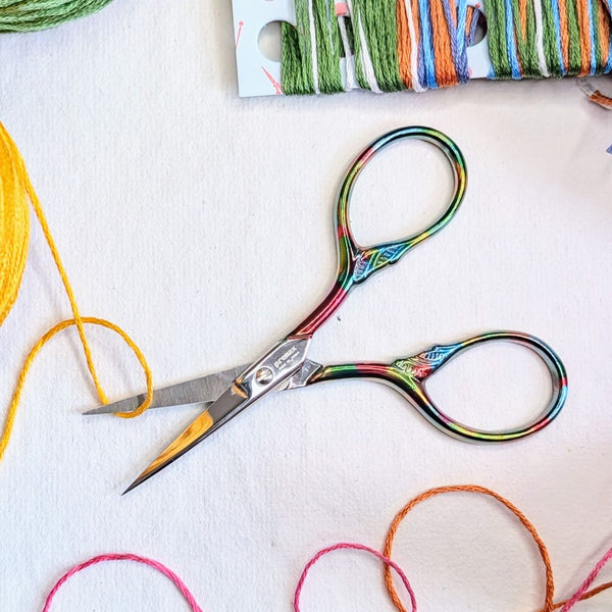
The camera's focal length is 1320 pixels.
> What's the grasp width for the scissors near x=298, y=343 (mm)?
53 mm.
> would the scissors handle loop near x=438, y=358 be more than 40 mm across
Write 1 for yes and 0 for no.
0
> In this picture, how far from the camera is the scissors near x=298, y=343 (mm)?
259 mm.
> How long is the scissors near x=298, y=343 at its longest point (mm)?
87 mm.
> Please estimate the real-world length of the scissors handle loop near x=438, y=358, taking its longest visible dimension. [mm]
49 mm.
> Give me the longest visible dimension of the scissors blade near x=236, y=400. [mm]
46 mm.
